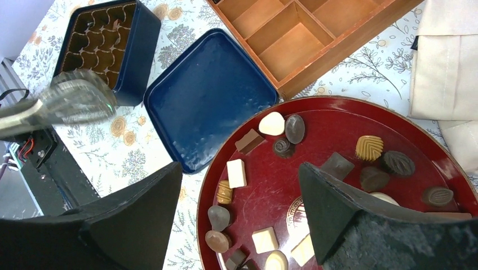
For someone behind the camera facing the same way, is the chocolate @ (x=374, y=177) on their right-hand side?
Yes.

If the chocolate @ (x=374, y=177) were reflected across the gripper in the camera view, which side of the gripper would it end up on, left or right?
Left.

